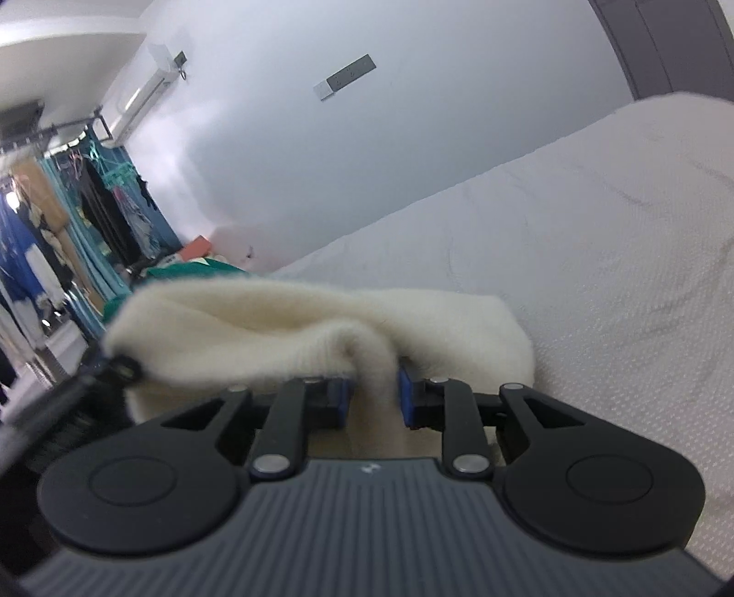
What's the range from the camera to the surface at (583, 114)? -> The camera is 130.1cm from the surface at (583, 114).
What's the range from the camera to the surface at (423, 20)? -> The camera is 125.3cm from the surface at (423, 20).
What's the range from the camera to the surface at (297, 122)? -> The camera is 160.3cm from the surface at (297, 122).
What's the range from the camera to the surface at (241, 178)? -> The camera is 177.4cm from the surface at (241, 178).
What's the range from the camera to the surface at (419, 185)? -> The camera is 165.4cm from the surface at (419, 185).
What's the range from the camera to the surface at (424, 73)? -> The camera is 139.1cm from the surface at (424, 73).
